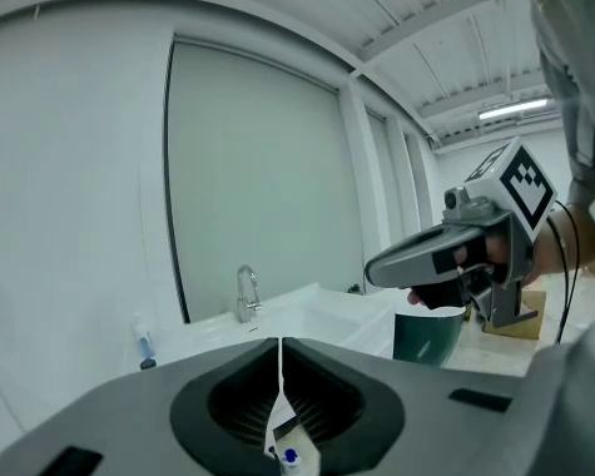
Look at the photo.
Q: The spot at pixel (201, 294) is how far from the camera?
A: Estimated at 0.83 metres.
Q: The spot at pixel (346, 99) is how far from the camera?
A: Estimated at 1.72 metres.
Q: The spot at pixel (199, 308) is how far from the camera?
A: Estimated at 0.82 metres.
